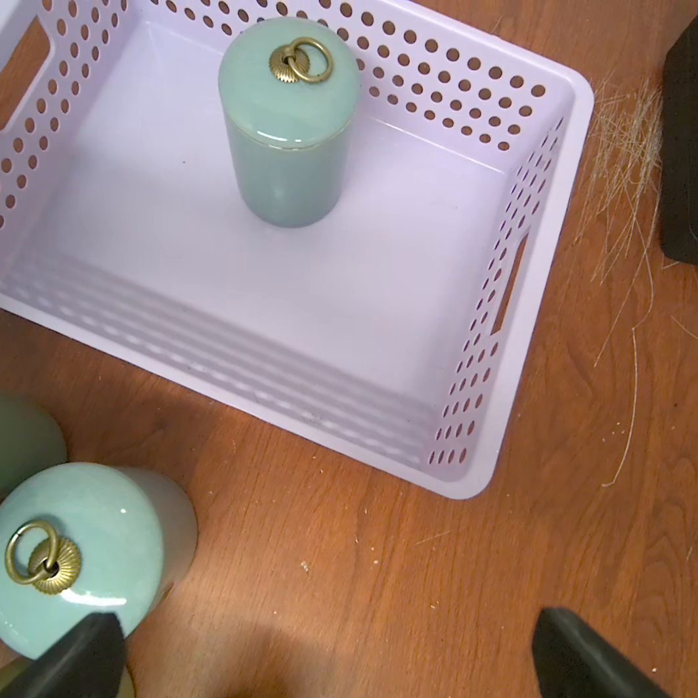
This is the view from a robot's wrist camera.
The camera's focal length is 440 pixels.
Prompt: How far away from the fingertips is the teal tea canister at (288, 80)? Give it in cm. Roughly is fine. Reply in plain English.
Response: From the end effector fingertips to the teal tea canister at (288, 80) it is 25 cm.

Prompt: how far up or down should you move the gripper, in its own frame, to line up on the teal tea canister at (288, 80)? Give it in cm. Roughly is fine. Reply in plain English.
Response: In the gripper frame, the vertical correction needed to align with the teal tea canister at (288, 80) is 12 cm up.

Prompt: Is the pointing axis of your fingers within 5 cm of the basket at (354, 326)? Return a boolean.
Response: True

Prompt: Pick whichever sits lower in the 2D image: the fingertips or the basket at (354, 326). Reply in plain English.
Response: In the 2D image, the fingertips appear lower than the basket at (354, 326).

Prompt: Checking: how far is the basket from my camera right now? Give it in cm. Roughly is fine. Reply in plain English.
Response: The image puts the basket at a depth of 31 cm.

